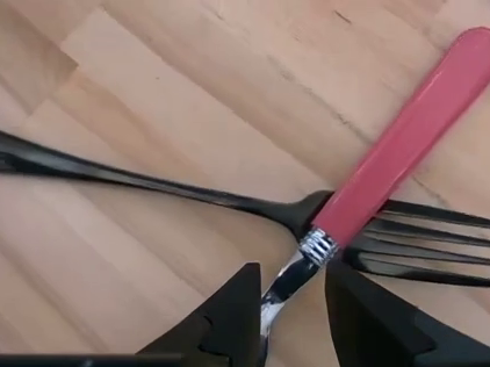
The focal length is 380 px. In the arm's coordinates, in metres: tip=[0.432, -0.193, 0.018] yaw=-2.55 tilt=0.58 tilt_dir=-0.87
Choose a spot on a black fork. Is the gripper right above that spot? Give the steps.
Black fork: at (125, 180)
Going straight down, the gripper lands at: (297, 277)
Error right in the image ~ -0.060 m
Error up in the image ~ 0.034 m
Image right, in the arm's axes = (cos(yaw), sin(yaw)) = (cos(-2.55), sin(-2.55)) = (-0.830, -0.558)
Image up, in the arm's axes = (-sin(yaw), cos(yaw)) = (0.558, -0.830)
Move = error right * image right + error up * image up = -0.060 * (-0.830, -0.558) + 0.034 * (0.558, -0.830) = (0.069, 0.005) m
Goal = tip + move = (0.432, -0.193) + (0.069, 0.005) = (0.501, -0.188) m
Distance to move = sqrt(0.069**2 + 0.005**2) = 0.069 m
Lined up (within 0.02 m)? 0.069 >= 0.02, so no
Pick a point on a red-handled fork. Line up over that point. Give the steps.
Red-handled fork: at (411, 122)
Going straight down, the gripper lands at: (297, 277)
Error right in the image ~ 0.040 m
Error up in the image ~ 0.052 m
Image right, in the arm's axes = (cos(yaw), sin(yaw)) = (cos(-2.55), sin(-2.55)) = (-0.830, -0.558)
Image up, in the arm's axes = (-sin(yaw), cos(yaw)) = (0.558, -0.830)
Move = error right * image right + error up * image up = 0.040 * (-0.830, -0.558) + 0.052 * (0.558, -0.830) = (-0.004, -0.065) m
Goal = tip + move = (0.432, -0.193) + (-0.004, -0.065) = (0.428, -0.258) m
Distance to move = sqrt((-0.004)**2 + (-0.065)**2) = 0.065 m
Already lined up (within 0.02 m)? 0.065 >= 0.02, so no
